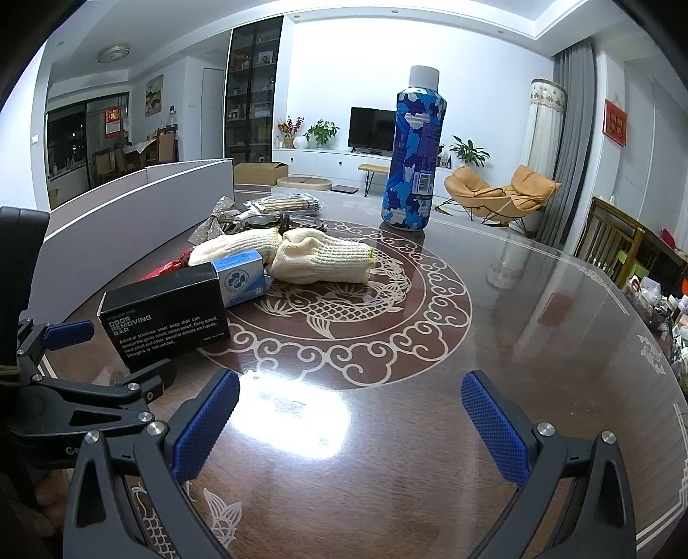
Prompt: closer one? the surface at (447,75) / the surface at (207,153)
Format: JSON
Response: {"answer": "surface at (447,75)"}

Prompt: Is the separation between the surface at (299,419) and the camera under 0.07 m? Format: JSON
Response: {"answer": false}

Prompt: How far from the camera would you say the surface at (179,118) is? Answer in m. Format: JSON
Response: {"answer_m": 2.87}

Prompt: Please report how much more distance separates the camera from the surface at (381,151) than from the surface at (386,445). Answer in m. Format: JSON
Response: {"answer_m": 2.73}

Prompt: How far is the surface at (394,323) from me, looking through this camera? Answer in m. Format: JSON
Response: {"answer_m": 0.25}

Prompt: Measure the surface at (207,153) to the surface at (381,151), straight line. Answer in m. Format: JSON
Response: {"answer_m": 2.81}

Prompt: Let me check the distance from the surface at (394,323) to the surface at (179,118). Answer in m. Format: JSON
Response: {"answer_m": 4.75}

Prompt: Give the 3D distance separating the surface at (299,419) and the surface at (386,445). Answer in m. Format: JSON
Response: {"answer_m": 0.06}

